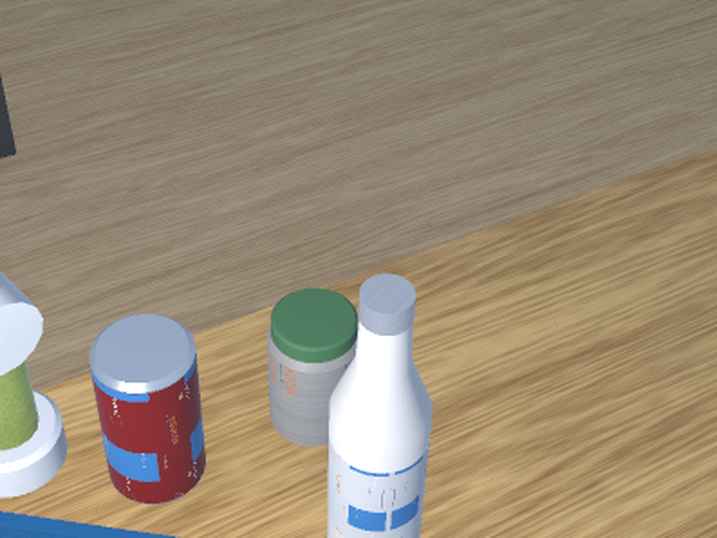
Operator: Which of the jar seen at (307, 361) or the bottle seen at (380, 435) is the shorter distance from the camera?
Robot: The bottle
Operator: What's the range from the camera to the can seen at (148, 407)?
Robot: About 0.74 m
Operator: What distance is there between the jar seen at (307, 361) and pixel (33, 367)?
Robot: About 1.11 m
Operator: Could you work out the distance between the bottle seen at (380, 435) and pixel (331, 463)?
Robot: About 0.06 m
Operator: Roughly how far is pixel (338, 286) from the can seen at (148, 407) in the actual scene?
Robot: About 0.26 m
Operator: Hey, which is nearer the camera, pixel (22, 284) or pixel (331, 463)?
Robot: Pixel (331, 463)
